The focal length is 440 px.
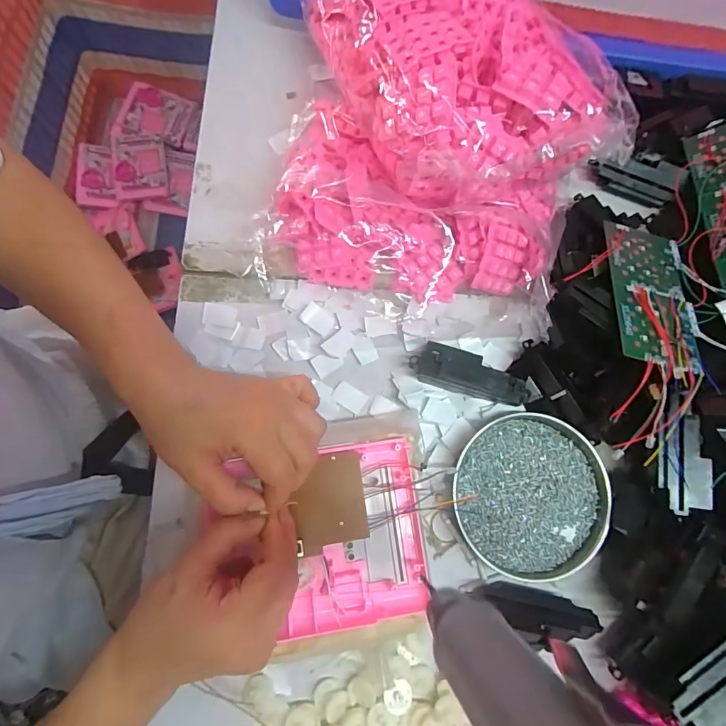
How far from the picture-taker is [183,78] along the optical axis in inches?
45.69

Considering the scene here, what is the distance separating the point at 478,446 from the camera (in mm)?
389

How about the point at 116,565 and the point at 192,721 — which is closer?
the point at 192,721

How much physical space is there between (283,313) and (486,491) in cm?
24.6

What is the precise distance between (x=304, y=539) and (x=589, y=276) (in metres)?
0.339

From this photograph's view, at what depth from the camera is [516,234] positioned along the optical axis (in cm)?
40.2

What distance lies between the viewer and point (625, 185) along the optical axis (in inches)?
17.55

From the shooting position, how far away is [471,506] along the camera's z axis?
38.0cm

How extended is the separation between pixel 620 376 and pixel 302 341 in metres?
0.284

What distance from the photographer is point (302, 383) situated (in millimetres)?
330

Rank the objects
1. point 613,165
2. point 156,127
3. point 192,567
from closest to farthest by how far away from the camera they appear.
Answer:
point 192,567 → point 613,165 → point 156,127

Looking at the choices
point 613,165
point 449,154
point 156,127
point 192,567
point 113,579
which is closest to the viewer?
point 192,567

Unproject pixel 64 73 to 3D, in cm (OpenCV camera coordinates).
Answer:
(-72.2, -69.9, 105.1)

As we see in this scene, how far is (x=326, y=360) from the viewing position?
1.334ft

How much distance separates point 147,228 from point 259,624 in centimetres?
110.0

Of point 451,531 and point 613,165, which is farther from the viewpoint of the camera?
point 613,165

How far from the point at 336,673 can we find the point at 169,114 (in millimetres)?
1281

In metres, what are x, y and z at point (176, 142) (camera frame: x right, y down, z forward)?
(-0.482, -0.570, 1.127)

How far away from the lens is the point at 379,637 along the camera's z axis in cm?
33.2

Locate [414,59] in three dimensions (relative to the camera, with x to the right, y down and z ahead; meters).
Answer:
(0.039, -0.228, 0.328)

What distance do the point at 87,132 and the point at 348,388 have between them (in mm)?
1191

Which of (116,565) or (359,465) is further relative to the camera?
(116,565)

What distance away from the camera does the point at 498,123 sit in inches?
12.85
